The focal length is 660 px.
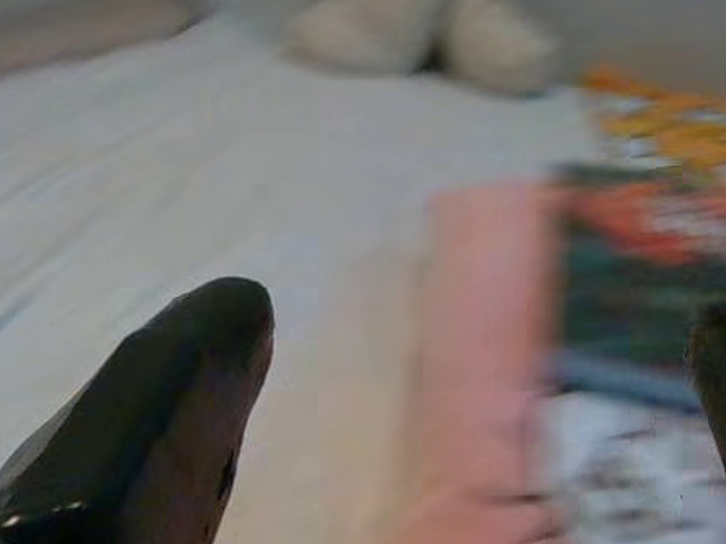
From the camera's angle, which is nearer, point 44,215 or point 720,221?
point 720,221

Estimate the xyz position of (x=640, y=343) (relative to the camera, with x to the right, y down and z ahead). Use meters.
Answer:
(0.111, 0.029, 0.254)

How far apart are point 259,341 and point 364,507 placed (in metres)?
0.261

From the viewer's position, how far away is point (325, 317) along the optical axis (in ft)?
1.581

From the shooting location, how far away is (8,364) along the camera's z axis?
0.410 metres

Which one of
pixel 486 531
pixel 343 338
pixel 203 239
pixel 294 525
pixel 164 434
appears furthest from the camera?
pixel 203 239

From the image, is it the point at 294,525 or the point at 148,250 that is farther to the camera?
the point at 148,250

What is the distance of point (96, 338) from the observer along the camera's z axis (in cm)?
43.9

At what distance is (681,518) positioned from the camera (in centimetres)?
20.7

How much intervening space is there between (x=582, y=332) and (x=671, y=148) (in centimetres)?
81.3

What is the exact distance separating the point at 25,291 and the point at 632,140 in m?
0.827

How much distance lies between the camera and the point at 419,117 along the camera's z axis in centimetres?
93.0

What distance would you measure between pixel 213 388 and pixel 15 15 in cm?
108.8

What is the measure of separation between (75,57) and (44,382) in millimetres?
711

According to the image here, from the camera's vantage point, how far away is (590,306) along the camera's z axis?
0.899 ft

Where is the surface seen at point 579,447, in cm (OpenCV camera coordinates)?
(7.6, 6.2, 22.7)

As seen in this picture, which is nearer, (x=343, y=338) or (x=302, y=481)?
(x=302, y=481)

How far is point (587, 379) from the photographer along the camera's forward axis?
24.2 cm

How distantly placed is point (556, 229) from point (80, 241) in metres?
0.386

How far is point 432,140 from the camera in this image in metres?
0.863

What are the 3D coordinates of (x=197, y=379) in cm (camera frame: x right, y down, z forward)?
(-1.8, 1.2, 7.4)

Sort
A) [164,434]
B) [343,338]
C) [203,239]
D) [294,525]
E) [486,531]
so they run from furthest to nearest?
[203,239]
[343,338]
[294,525]
[486,531]
[164,434]

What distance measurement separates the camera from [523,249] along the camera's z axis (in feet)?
1.028
